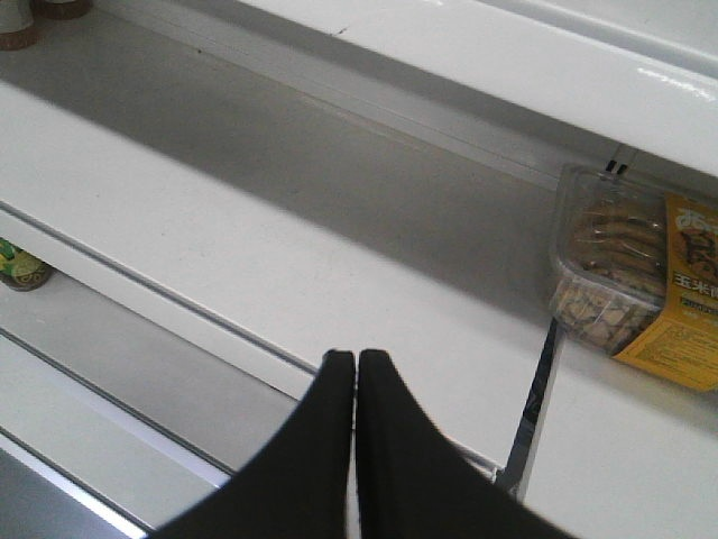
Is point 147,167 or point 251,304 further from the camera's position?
point 147,167

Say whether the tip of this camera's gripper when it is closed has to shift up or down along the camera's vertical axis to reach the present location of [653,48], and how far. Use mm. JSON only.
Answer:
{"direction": "up", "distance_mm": 99}

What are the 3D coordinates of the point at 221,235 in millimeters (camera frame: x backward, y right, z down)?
(-516, -127, -17)

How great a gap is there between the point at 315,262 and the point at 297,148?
176 millimetres

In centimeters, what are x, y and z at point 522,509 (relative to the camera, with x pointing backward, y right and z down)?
(-6.5, 1.9, 3.0)

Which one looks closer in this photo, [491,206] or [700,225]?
[700,225]

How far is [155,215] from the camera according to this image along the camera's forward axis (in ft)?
1.716

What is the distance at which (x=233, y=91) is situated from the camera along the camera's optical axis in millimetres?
689

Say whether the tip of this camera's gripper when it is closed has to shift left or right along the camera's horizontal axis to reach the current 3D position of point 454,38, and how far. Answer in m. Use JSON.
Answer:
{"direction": "right", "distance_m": 0.036}

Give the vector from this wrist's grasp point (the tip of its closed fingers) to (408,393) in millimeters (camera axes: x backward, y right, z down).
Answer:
(25, 9, -6)

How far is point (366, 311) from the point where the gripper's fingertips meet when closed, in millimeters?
353

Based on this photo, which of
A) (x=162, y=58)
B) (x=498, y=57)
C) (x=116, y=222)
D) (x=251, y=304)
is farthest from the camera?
(x=162, y=58)

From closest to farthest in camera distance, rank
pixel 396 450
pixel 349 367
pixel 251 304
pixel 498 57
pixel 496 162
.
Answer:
pixel 396 450, pixel 349 367, pixel 498 57, pixel 251 304, pixel 496 162

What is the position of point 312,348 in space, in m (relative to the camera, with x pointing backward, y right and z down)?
(-0.441, -0.037, 0.076)

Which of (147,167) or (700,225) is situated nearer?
(700,225)

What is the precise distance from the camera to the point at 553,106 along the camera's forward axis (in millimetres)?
204

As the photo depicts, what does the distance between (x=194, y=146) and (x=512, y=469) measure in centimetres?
44.5

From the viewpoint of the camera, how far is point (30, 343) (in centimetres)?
76.6

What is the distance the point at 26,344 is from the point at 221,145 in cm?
42.1

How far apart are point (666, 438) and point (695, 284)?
11.9 centimetres

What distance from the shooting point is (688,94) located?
185 mm

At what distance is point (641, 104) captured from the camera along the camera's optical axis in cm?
19.2

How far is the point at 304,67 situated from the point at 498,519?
67.8 cm

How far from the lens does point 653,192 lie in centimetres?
49.9

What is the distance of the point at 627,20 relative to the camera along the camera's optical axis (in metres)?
0.197

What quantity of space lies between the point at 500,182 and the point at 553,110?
17.03 inches

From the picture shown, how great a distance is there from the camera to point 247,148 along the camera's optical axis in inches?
24.16
